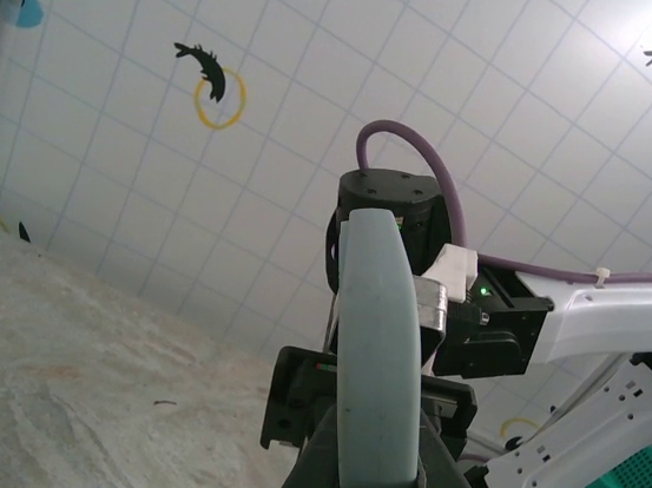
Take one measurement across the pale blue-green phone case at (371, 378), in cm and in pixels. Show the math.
Actual size ≈ 1.2 cm
Edges: (337, 378), (420, 378)
Size in the image = 420 - 337 = 83 px
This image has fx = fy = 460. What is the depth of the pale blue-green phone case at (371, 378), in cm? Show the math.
Depth = focal length * actual size / size in the image = 460 * 1.2 / 83 = 6.7 cm
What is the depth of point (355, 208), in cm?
25.7
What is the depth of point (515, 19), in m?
0.59
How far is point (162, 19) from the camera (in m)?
0.58
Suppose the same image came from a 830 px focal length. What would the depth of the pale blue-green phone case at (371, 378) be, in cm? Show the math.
Depth = focal length * actual size / size in the image = 830 * 1.2 / 83 = 12.0 cm
